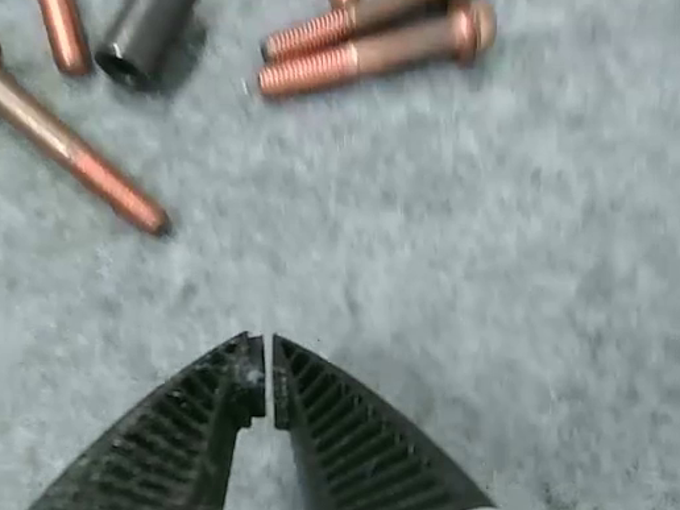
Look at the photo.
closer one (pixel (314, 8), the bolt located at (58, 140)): bolt located at (58, 140)
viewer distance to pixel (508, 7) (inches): 8.0
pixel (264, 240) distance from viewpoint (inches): 6.6
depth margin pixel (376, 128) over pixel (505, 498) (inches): 1.0
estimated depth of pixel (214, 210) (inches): 6.6
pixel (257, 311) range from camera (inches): 6.4
